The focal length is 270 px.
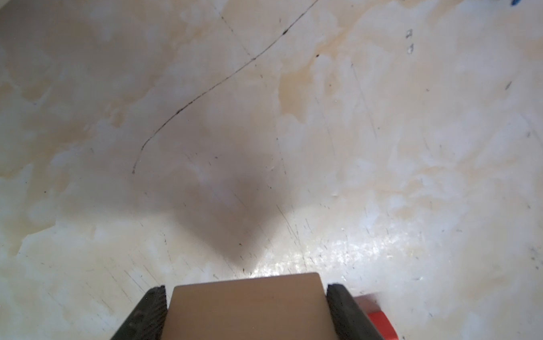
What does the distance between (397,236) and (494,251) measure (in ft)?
0.160

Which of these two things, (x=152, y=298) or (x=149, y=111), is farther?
(x=149, y=111)

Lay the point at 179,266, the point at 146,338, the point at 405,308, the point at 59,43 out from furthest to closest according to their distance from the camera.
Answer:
the point at 405,308, the point at 179,266, the point at 59,43, the point at 146,338

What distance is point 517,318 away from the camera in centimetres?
15.9

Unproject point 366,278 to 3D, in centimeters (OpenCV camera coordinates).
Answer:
(4.6, 4.9, 14.3)

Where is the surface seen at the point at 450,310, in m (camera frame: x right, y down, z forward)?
(0.090, 0.066, 0.153)

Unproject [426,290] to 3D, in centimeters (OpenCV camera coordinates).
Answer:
(7.6, 5.6, 14.9)

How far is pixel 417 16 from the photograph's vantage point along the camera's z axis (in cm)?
11.4

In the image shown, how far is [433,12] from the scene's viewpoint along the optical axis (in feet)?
0.374

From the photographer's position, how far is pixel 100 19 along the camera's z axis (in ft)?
0.320

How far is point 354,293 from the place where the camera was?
14.4 centimetres

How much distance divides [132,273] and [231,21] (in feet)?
0.386

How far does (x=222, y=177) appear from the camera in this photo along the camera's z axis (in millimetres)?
120

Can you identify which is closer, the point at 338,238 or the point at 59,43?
the point at 59,43

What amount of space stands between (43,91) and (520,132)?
209 millimetres

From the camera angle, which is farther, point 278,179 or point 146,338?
point 278,179

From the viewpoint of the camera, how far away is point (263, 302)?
96 mm

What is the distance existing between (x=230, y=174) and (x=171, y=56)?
53mm

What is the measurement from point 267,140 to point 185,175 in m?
0.040

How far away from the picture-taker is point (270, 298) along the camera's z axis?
96mm

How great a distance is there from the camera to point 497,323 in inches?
6.25

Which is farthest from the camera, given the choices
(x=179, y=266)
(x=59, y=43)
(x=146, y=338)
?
(x=179, y=266)

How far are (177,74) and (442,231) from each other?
14.0 centimetres
